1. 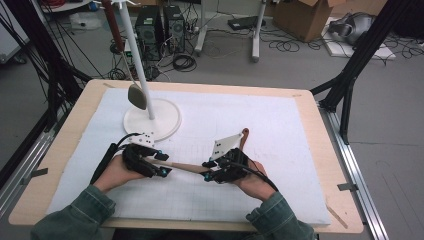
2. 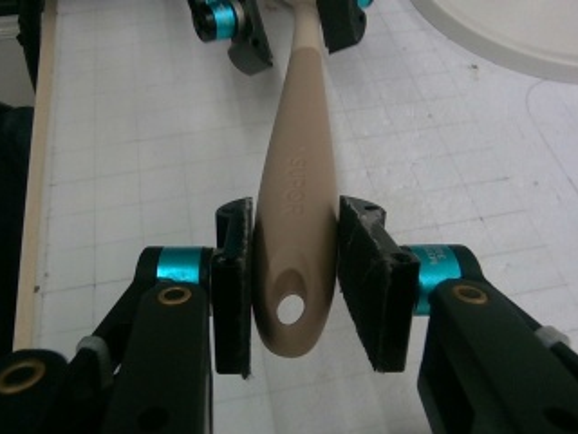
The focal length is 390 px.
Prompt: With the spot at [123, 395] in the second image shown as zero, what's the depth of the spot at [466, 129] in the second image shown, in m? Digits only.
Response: 0.183

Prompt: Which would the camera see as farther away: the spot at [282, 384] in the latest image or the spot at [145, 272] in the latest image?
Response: spot at [282, 384] in the latest image

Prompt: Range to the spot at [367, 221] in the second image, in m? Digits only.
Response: 0.086

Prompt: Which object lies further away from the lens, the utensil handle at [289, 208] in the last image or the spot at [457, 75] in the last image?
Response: spot at [457, 75] in the last image

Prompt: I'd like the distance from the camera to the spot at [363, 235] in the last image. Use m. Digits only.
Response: 0.082

